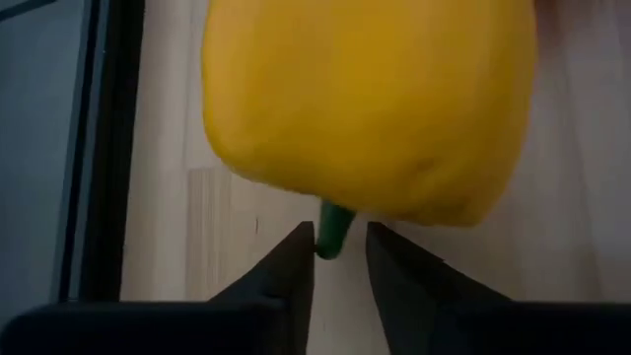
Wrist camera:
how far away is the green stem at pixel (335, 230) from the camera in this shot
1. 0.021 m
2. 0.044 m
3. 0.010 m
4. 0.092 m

4. 0.092 m

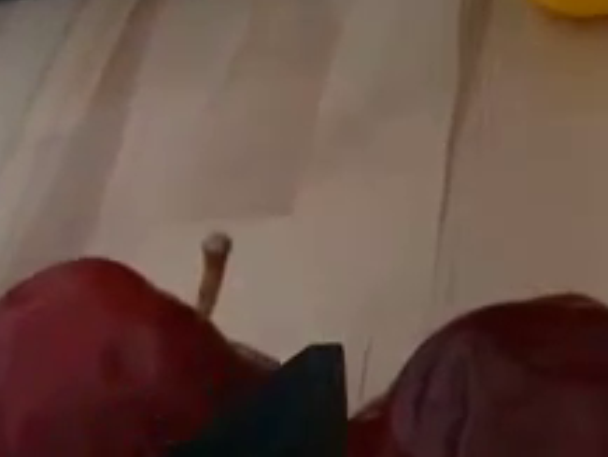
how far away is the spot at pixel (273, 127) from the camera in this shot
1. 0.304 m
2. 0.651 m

1. 0.304 m

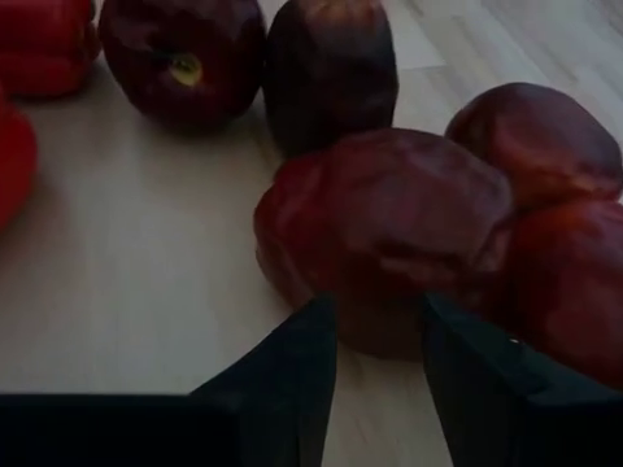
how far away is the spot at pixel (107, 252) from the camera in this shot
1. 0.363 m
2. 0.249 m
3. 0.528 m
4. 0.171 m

4. 0.171 m

